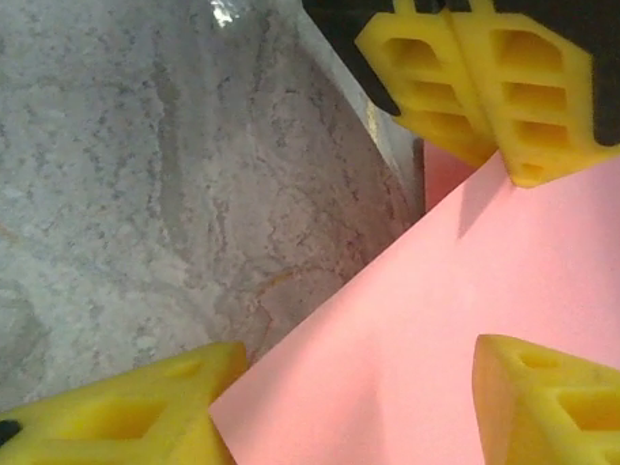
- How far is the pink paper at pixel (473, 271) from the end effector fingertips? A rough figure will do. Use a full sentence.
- The straight-line distance between the gripper tips and the pink paper at pixel (473, 271) is 4 cm.
